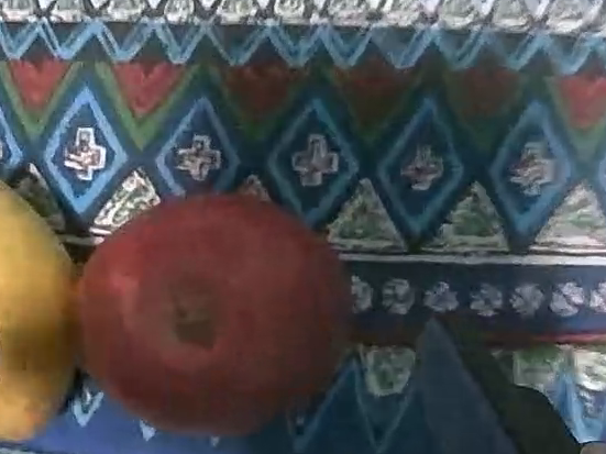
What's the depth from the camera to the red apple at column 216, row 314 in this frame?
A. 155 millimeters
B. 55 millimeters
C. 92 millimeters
A. 155 millimeters
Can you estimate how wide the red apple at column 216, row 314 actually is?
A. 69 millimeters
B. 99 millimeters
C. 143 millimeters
A. 69 millimeters
